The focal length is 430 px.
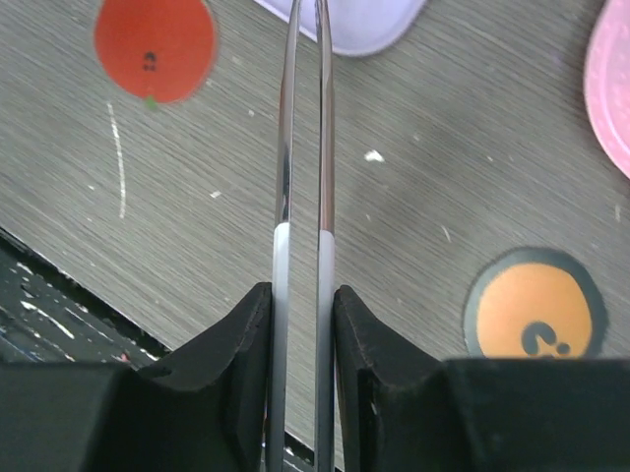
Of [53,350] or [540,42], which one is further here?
[53,350]

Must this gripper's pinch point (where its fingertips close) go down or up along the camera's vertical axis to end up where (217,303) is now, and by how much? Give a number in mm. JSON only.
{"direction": "down", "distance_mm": 27}

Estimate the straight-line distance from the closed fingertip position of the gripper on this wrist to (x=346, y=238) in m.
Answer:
0.13

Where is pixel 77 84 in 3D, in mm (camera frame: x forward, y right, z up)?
(290, -163, 105)

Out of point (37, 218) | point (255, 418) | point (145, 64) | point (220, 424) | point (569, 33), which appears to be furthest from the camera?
point (37, 218)

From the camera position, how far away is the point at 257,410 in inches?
3.88

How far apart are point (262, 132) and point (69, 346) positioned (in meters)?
0.22

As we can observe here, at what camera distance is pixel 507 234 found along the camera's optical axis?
0.839 feet

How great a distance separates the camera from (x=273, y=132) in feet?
0.89

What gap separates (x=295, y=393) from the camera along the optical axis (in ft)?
0.96

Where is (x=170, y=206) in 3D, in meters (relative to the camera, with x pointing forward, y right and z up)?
(0.290, -0.099, 0.020)

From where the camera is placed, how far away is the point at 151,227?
295mm

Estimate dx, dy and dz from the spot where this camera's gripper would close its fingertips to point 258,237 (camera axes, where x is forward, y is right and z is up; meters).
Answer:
(0.133, -0.033, 0.019)

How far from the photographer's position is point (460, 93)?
0.25 meters

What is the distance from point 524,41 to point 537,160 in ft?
0.22

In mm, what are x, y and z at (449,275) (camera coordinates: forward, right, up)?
(265, 83, -25)

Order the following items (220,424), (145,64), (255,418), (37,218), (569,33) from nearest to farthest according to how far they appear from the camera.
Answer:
(220,424) → (255,418) → (569,33) → (145,64) → (37,218)

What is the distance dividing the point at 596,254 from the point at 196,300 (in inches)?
10.00

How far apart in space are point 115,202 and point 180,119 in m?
0.08

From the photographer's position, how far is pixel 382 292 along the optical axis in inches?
10.76

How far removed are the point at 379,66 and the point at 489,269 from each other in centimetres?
14.0

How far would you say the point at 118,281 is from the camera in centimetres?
30.5

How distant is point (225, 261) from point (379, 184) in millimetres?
114

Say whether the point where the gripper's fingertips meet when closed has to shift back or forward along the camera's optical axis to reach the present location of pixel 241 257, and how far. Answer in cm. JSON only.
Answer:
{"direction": "forward", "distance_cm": 13.7}

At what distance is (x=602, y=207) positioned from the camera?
0.24 metres

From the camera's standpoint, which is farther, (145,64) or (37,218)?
(37,218)

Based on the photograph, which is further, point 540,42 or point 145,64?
point 145,64
